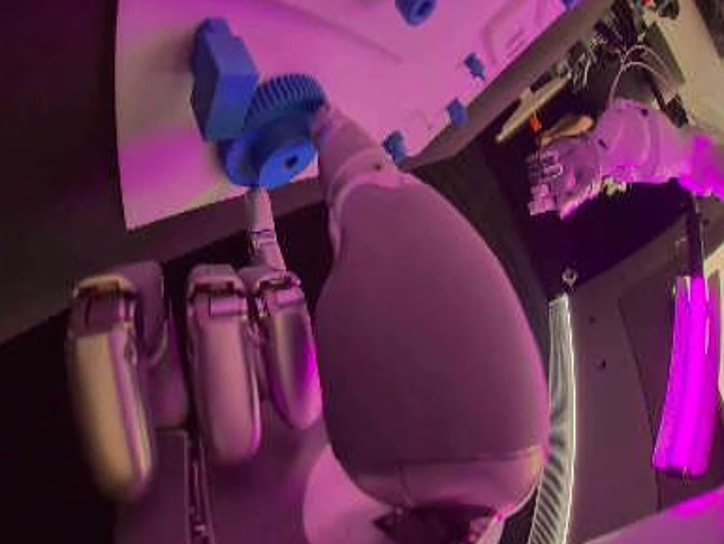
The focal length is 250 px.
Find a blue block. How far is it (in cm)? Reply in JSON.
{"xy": [226, 80], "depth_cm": 5.6}
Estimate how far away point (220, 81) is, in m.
0.055
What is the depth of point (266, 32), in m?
0.076
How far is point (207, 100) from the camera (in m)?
0.061
